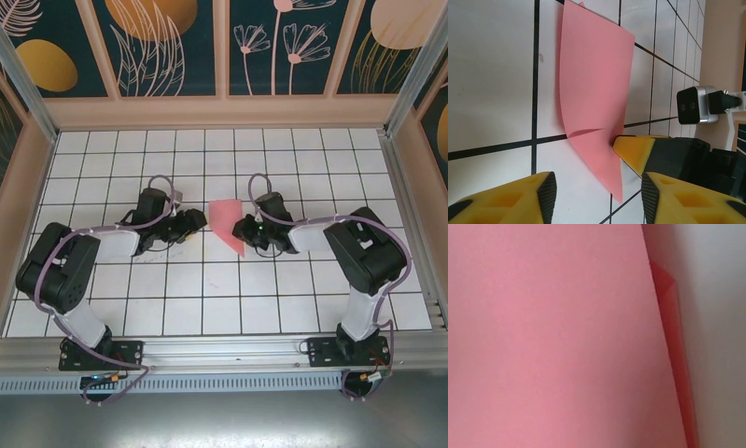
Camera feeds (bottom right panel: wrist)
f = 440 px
- Let me know the depth of the paper at pixel 536,319.
- Close to 4.2 in.
- Give me the direct distance from the paper at pixel 536,319 to the point at 484,405.
- I'd say 1.4 in.
- Is the distance from the camera to the point at 484,405 smaller than the distance from the camera to the point at 684,359? Answer yes or no.
- no
- Distance from camera to the point at 732,248: does it exceed 2 in? Answer yes or no.
- yes
- Where along the depth axis is the point at 644,382, counting from the camera?
- Close to 3.4 in.
- Give me the range from the camera to the point at 641,383.
- That's 3.4 in.
- Using depth, how far is the point at 732,248 from the point at 684,359?
- Approximately 0.8 in.
- Please estimate how far the point at 599,257 lies from the point at 710,309.
- Roughly 1.1 in.
